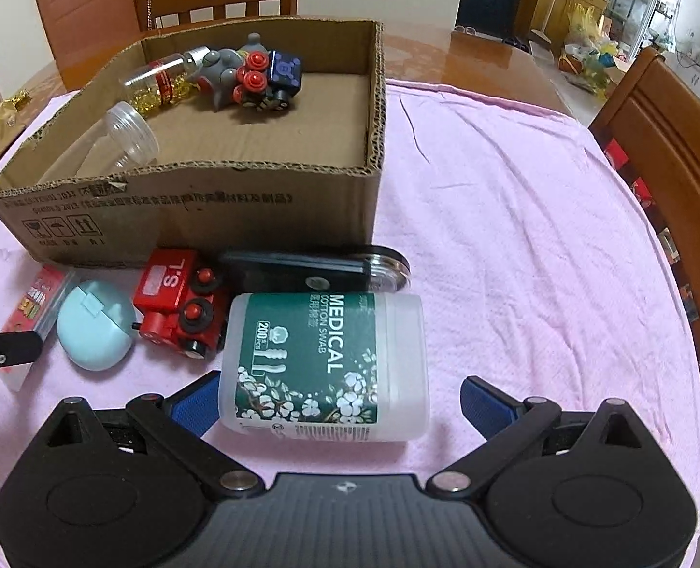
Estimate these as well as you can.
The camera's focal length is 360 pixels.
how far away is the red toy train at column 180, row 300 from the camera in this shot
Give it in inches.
Around 6.4 inches.
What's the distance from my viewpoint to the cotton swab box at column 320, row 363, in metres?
Close to 0.136 metres.
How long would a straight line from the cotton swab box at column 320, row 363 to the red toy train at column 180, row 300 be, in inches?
About 3.1 inches, straight-line.
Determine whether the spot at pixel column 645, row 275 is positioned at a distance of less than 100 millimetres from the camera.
no
